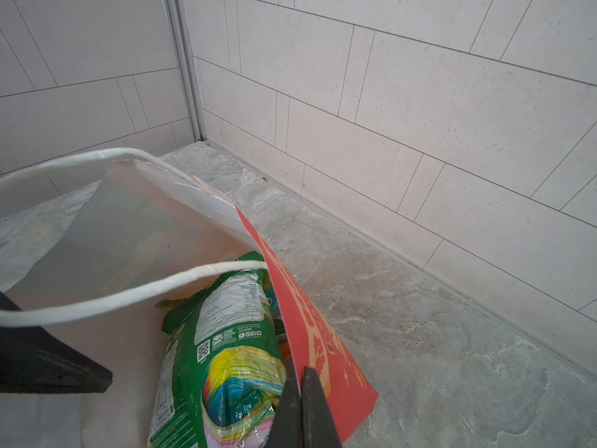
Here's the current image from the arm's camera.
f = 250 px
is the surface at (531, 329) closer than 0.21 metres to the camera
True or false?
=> false
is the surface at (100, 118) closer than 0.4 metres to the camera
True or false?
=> false
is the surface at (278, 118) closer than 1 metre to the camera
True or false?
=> true
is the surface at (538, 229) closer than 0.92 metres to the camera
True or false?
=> true
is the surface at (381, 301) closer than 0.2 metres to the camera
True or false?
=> false
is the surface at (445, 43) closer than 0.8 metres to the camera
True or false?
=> true
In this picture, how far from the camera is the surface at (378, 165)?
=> about 0.490 metres
